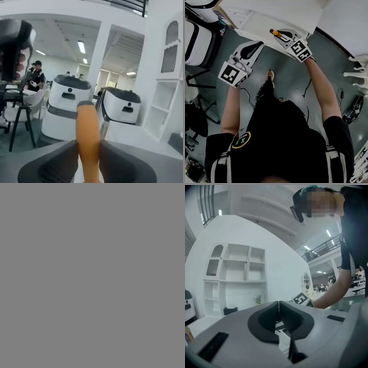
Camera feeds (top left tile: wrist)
| camera range to the spot at x=104, y=13 (m) | 1.7 |
| the orange handle at x=87, y=134 camera distance (m) | 0.1 |
| nearer item, the spot at x=34, y=101 vs the spot at x=12, y=114 | spot at x=12, y=114 |
| distance from camera to the spot at x=140, y=19 (m) | 1.7 |
| more distant of the spot at x=180, y=103 / the spot at x=136, y=81 | spot at x=136, y=81 |
| the spot at x=66, y=117 camera range (m) | 1.2 |
